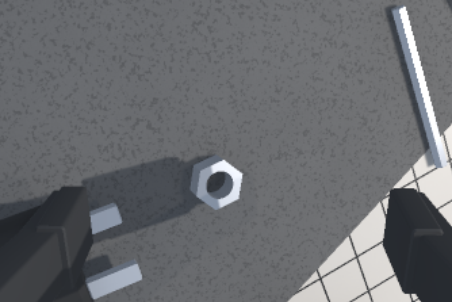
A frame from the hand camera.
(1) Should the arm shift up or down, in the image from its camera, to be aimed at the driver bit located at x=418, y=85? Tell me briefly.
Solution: That's a move up.
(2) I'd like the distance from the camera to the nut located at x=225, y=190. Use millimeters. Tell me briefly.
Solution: 200 millimetres.
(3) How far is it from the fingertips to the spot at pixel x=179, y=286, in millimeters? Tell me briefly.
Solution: The fingertips are 61 millimetres from the spot at pixel x=179, y=286.
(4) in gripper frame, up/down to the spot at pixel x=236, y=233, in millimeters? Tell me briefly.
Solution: Around 32 millimetres down, I think.
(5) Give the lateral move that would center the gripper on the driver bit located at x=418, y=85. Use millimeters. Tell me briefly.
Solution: It's 72 millimetres right.
